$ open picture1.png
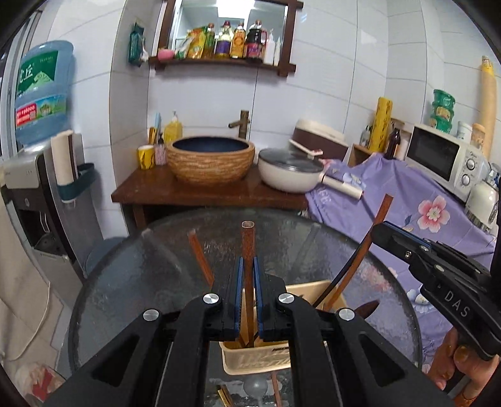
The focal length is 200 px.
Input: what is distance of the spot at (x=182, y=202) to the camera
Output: Somewhere near 68.6 cm.
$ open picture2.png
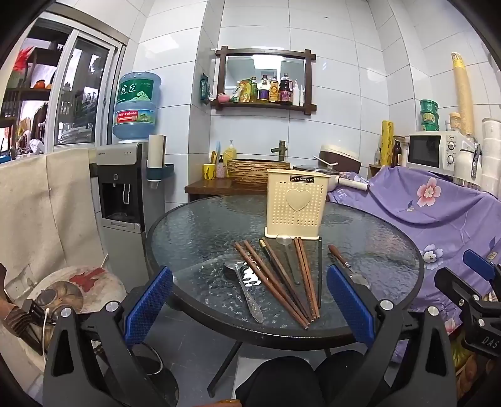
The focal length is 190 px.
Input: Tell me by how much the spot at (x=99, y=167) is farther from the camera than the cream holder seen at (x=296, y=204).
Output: Just about 37.7 cm.
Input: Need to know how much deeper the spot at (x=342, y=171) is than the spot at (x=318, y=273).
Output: 81.4 cm.
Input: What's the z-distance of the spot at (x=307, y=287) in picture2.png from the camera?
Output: Estimated at 27.1 cm.
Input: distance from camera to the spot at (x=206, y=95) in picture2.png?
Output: It's roughly 103.8 cm from the lens.
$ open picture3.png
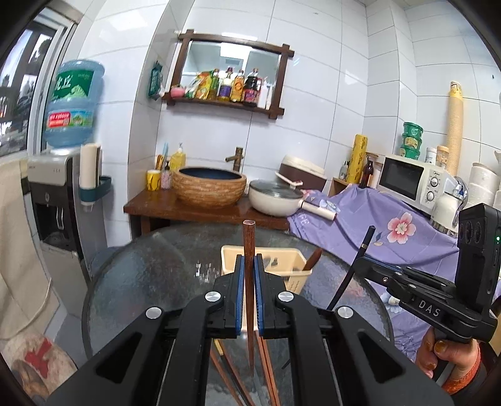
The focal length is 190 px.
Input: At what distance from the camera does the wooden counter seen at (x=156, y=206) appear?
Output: Approximately 81.9 cm.
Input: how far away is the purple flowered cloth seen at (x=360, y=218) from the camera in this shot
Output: Roughly 93.3 cm from the viewpoint.
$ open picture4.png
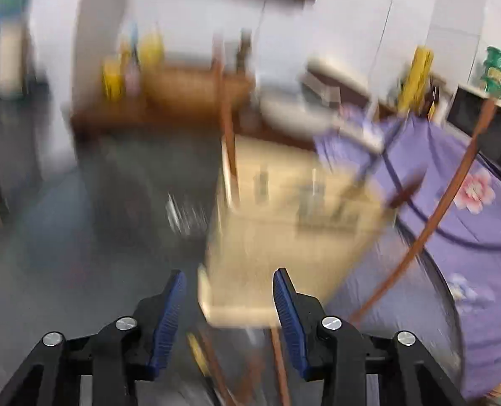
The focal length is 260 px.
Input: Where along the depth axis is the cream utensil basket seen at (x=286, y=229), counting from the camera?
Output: Depth: 17.5 cm.
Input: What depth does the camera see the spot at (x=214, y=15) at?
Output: 87.0 cm from the camera.
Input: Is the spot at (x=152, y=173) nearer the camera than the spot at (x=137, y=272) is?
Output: no
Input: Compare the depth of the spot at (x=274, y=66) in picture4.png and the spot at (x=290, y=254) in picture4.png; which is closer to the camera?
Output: Pretty sure it's the spot at (x=290, y=254) in picture4.png.
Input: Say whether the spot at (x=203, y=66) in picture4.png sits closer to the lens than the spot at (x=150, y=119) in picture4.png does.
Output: no
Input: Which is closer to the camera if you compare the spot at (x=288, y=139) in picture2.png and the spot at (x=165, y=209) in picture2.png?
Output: The spot at (x=165, y=209) in picture2.png is nearer.
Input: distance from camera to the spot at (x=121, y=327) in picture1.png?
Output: Around 23.9 cm.
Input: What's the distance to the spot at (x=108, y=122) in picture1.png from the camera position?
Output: Depth: 55.1 cm.
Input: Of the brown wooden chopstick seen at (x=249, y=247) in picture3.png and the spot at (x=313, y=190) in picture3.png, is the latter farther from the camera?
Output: yes
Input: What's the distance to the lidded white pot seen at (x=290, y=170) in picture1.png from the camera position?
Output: 70.5 cm.
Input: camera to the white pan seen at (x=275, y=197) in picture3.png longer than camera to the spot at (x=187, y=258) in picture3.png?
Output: yes
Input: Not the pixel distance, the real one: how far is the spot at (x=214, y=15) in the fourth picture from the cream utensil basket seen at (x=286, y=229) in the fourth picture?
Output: roughly 108.1 cm
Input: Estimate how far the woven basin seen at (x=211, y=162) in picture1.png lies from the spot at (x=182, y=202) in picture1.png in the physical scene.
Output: I get 18.1 cm.
